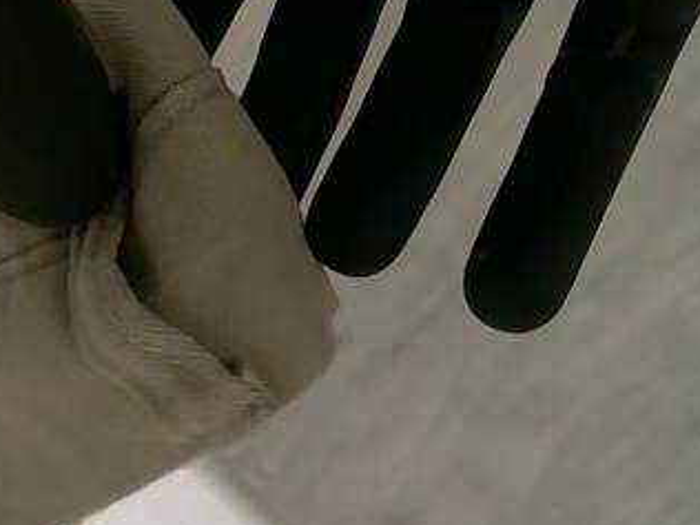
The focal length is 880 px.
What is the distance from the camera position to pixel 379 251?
0.13m

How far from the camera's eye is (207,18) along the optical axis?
13.7 cm

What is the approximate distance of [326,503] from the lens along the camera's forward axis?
24.82 inches

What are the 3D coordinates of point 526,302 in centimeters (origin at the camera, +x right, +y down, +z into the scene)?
(2.3, 0.6, 12.2)

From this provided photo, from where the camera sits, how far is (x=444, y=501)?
0.60 meters

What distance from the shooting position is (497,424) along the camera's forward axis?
0.59 metres

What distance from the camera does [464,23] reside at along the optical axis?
12.8 cm

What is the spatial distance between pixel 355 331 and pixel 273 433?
100 mm

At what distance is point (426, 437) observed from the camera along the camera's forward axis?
1.987ft

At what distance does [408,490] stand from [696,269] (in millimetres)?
234

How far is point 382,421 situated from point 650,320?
0.614 ft

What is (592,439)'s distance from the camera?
0.57m

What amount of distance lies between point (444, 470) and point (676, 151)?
250 mm

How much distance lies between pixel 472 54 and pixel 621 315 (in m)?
0.46

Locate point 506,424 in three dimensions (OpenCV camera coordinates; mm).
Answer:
(101, 107, 587)

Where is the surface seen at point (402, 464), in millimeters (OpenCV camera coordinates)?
(35, 141, 612)

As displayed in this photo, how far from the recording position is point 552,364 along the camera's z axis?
1.893ft
